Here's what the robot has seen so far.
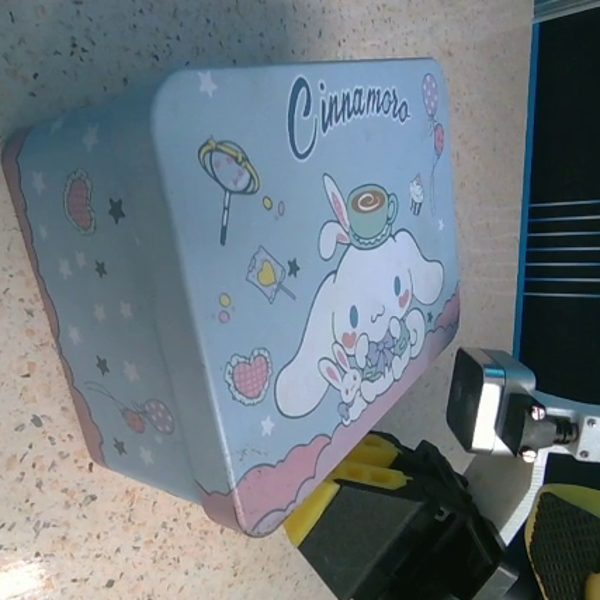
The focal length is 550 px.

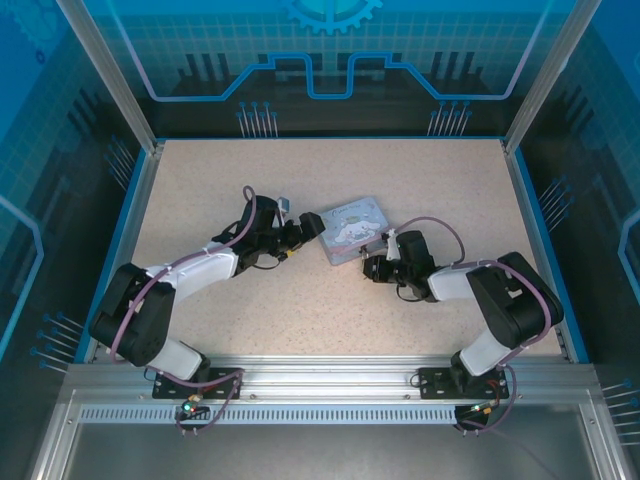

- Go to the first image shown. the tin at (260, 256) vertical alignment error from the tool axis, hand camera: 2 cm up
